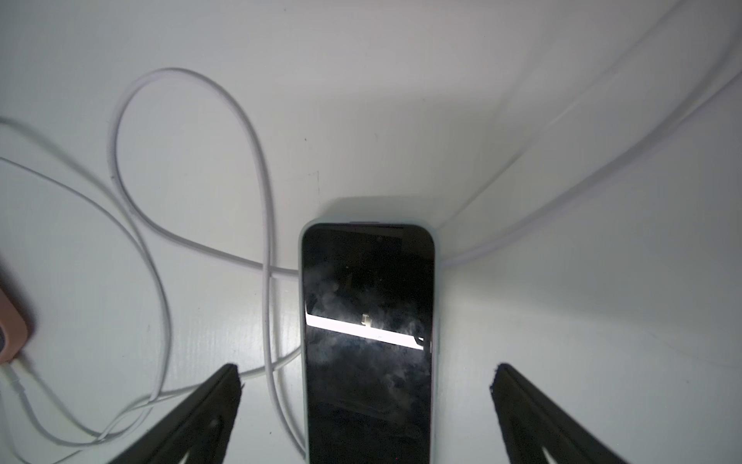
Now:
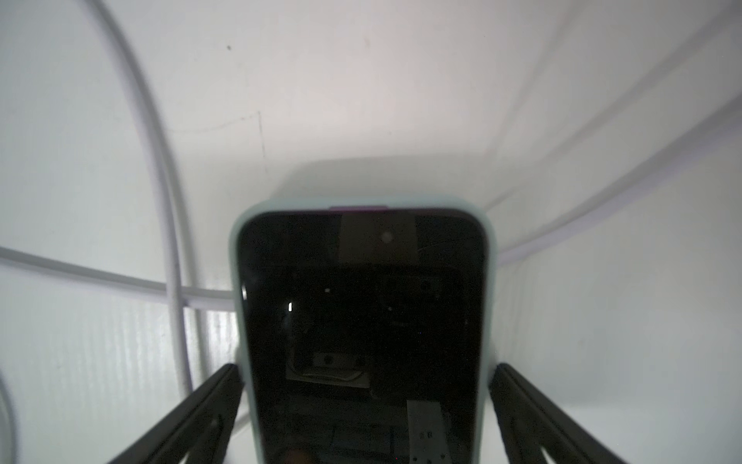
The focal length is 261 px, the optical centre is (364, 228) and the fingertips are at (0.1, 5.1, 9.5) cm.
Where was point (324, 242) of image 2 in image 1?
[349, 245]
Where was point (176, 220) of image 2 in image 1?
[270, 228]
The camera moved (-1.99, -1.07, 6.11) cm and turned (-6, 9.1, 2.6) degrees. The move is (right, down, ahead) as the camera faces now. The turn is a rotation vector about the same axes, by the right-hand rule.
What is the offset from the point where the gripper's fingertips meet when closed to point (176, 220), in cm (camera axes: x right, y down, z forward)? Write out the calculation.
In image 1: (270, 228)
Lens distortion: small
Corrected for the turn = (270, 228) rotated by (6, -9.1, -2.6) degrees = (219, 205)
Parallax in x = 219 − 176 = 43 px
Pixels from centre = 219 − 364 = -145 px
Depth = (focal length × move right − pixels from centre × move ahead) ÷ parallax = (261 × (-1.99) − (-145) × 6.11) ÷ 43 = (-519.39 − (-885.95)) ÷ 43 = 366.56 ÷ 43 = 8.5 cm
Right of the camera = (x − centre x) × depth ÷ focal length = (176 − 364) × 8.5 ÷ 261 = -6.1 cm
Down from the camera = (y − centre y) × depth ÷ focal length = (220 − 228) × 8.5 ÷ 261 = -0.3 cm
From the fingertips = (right, down, depth) − fingertips = (-6.1, -0.3, 8.5) − (0.1, 5.1, 9.5) = (-6.2, -5.4, -1.0) cm
Between the fingers? no
